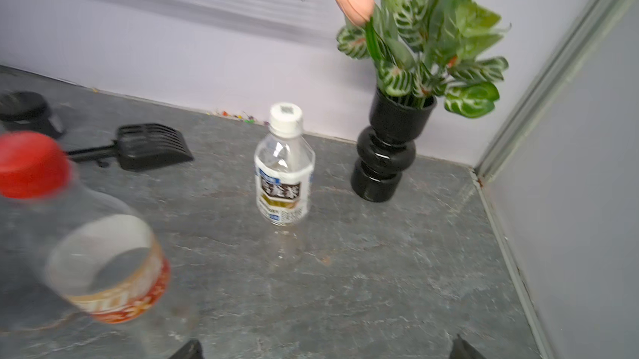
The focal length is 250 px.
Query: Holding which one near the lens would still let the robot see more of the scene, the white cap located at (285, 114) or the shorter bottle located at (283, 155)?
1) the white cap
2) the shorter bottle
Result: 1
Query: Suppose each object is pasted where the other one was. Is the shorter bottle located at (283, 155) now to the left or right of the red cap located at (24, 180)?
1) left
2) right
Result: 1
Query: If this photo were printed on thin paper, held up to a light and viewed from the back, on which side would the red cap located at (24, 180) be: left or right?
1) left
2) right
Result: 2
